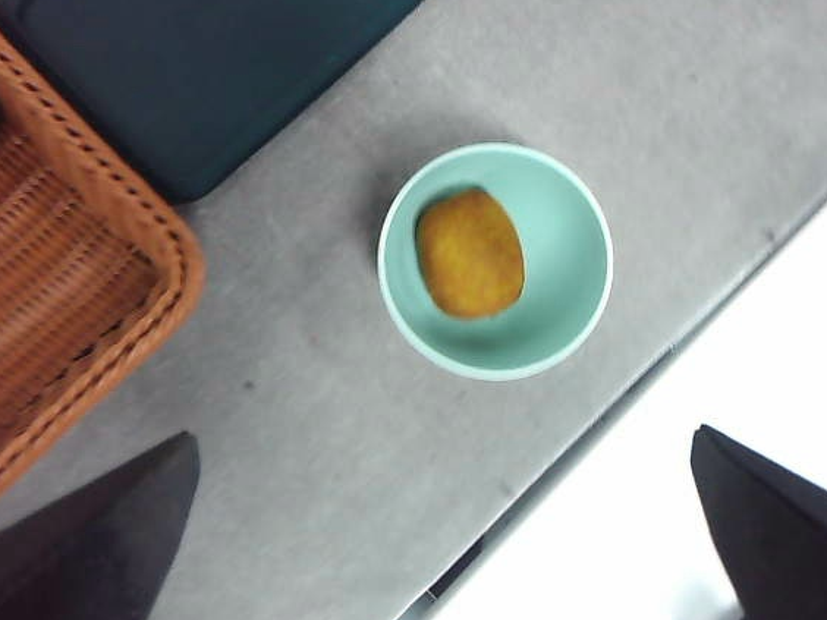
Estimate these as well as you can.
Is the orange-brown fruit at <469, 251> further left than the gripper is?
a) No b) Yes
a) No
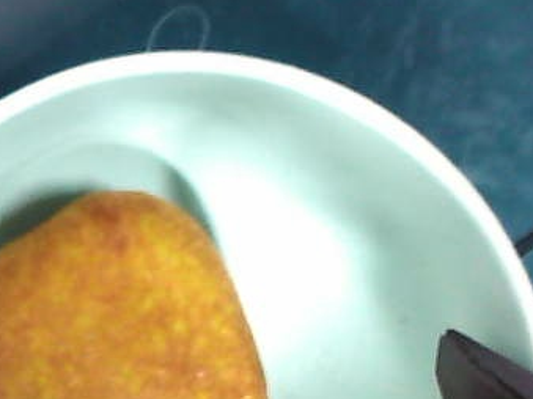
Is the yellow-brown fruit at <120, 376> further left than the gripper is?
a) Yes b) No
a) Yes
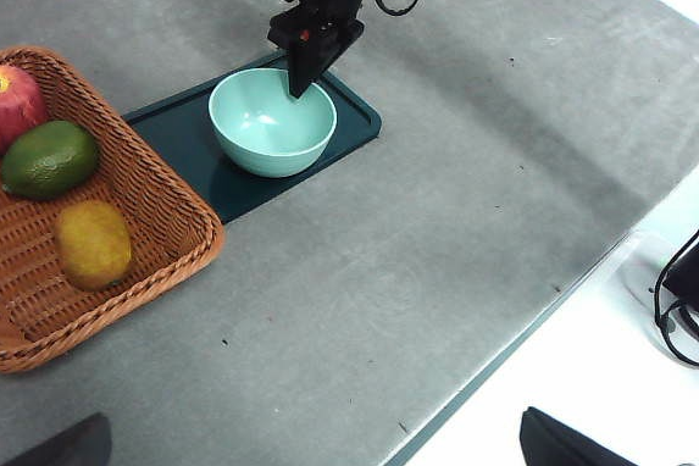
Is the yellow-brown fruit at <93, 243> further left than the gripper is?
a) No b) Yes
b) Yes
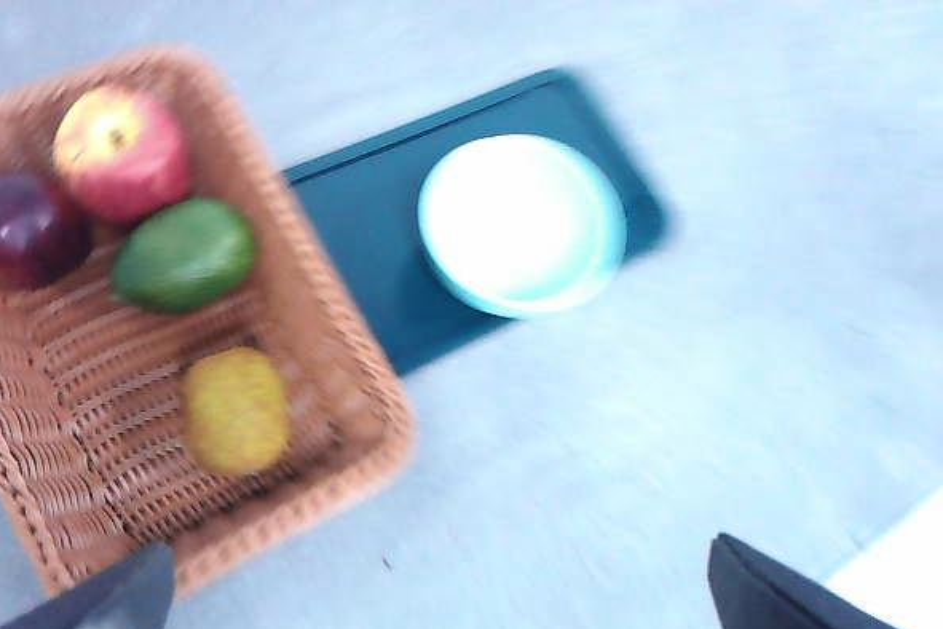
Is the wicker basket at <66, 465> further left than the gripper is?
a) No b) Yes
b) Yes
